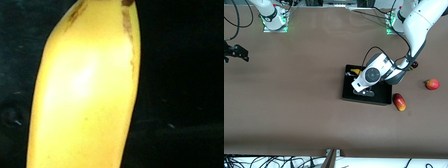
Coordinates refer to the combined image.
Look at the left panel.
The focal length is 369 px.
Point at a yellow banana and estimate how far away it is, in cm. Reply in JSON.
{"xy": [78, 119], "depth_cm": 11.5}
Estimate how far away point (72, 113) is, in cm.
11.4
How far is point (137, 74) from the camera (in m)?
0.117
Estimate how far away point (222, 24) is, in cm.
17.7
